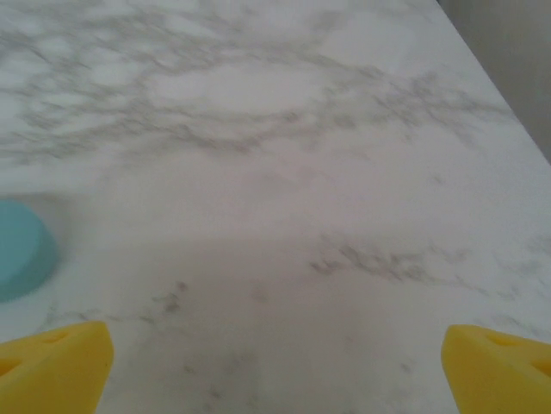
1. the spot at pixel column 74, row 265 or the blue case at column 21, row 249 nearer to camera
The blue case at column 21, row 249
2. How far apart, point to point, are the spot at pixel column 374, row 214 and the blue case at column 21, row 249?
~170 millimeters
3. Tell me how far into the scene the spot at pixel column 199, row 132 sits, measured from the camera.
~205 millimeters
4. Where along the depth axis is the spot at pixel column 335, row 138, counting from the camera?
~223 millimeters
5. Which is nearer to us in this shot, the spot at pixel column 374, row 214 or the spot at pixel column 174, row 56?
The spot at pixel column 374, row 214
